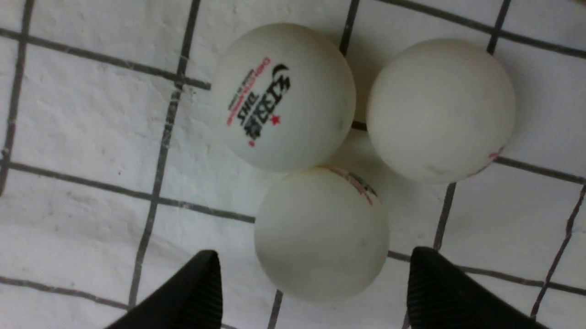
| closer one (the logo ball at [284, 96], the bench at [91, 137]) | logo ball |
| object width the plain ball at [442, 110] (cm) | 3.8 |
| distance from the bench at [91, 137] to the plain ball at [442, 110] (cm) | 10.6 |
